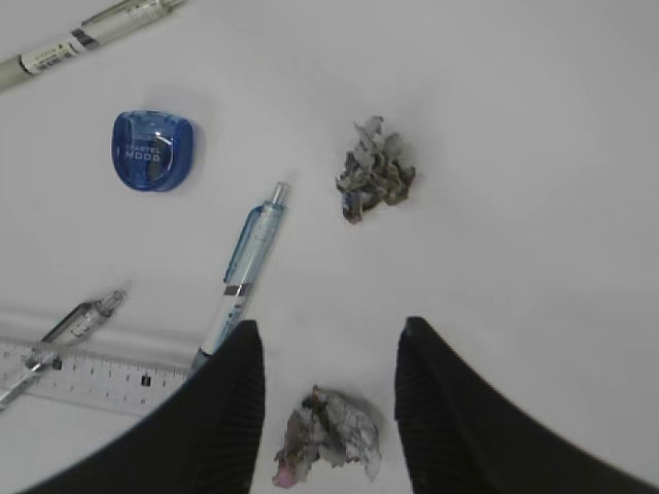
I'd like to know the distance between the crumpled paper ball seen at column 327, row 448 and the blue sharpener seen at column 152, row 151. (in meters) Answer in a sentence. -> A string stretched from the crumpled paper ball seen at column 327, row 448 to the blue sharpener seen at column 152, row 151 would measure 0.167 m.
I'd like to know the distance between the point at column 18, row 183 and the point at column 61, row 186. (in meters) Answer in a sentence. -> A string stretched from the point at column 18, row 183 to the point at column 61, row 186 would measure 0.026 m.
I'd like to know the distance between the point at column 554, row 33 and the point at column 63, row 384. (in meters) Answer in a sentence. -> A string stretched from the point at column 554, row 33 to the point at column 63, row 384 would measure 0.303 m.
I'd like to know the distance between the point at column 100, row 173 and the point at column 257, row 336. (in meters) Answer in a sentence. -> A string stretched from the point at column 100, row 173 to the point at column 257, row 336 would measure 0.202 m.
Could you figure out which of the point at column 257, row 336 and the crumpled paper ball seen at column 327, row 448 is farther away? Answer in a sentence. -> As for the point at column 257, row 336 and the crumpled paper ball seen at column 327, row 448, the farther away is the crumpled paper ball seen at column 327, row 448.
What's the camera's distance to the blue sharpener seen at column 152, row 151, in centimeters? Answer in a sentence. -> The blue sharpener seen at column 152, row 151 sits 25.0 cm from the camera.
